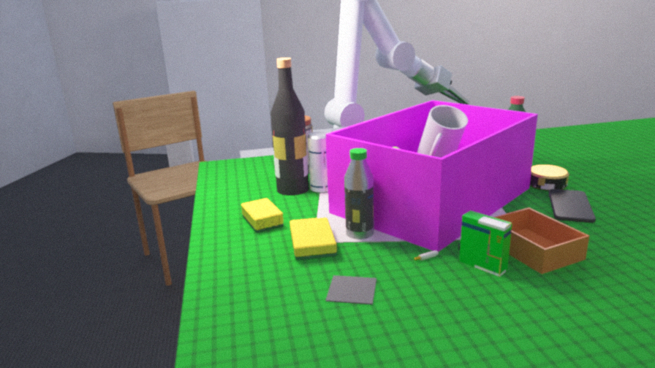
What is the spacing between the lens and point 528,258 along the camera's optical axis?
0.805 metres

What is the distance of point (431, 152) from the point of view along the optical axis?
40.16 inches

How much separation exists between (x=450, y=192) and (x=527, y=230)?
0.629 ft

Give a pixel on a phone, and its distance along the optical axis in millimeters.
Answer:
(571,206), 999 millimeters

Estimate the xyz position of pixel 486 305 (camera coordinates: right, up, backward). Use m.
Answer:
(0.229, -0.175, -0.714)

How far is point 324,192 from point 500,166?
1.259 feet

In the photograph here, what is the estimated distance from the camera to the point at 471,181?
89.5 centimetres

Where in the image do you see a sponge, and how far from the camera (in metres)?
(262, 215), 0.962 metres

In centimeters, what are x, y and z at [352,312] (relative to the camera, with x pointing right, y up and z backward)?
(3.6, -18.5, -71.0)

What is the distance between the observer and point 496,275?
2.577 feet

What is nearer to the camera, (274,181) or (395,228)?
(395,228)

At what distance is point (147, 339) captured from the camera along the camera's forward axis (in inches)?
80.85

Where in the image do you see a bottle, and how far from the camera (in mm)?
(359, 196), 884 mm

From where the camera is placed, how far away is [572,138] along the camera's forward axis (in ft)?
4.789

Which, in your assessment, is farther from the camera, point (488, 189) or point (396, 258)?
point (488, 189)

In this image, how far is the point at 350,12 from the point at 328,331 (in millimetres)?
809

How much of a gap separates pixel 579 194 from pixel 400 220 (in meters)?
0.434

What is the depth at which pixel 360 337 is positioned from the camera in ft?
2.160

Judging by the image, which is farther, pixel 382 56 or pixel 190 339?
pixel 382 56

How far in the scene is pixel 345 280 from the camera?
0.787 metres

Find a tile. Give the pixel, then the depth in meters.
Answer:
(351, 290), 0.760 meters
